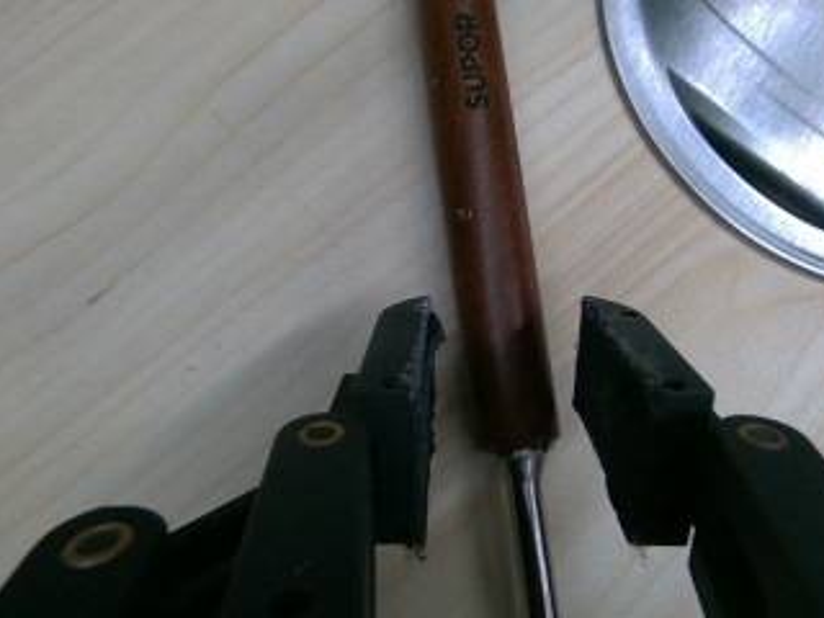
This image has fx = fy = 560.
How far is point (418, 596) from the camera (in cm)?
11.7
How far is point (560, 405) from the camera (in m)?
0.125
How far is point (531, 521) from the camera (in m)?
0.114
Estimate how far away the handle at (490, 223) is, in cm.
11.6
